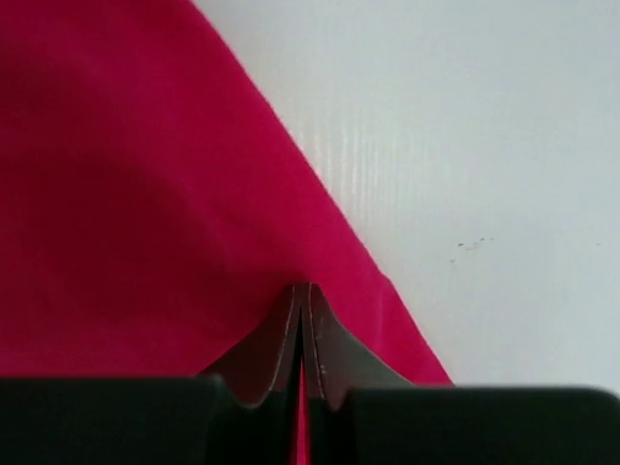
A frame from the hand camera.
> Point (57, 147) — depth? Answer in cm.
about 12.5 cm
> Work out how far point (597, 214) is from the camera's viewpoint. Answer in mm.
about 239 mm
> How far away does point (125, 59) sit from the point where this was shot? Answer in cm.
about 12.8 cm
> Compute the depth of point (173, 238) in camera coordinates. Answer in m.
about 0.141 m
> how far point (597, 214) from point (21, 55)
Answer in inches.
about 9.8 in
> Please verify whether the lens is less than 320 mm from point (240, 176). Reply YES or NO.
YES
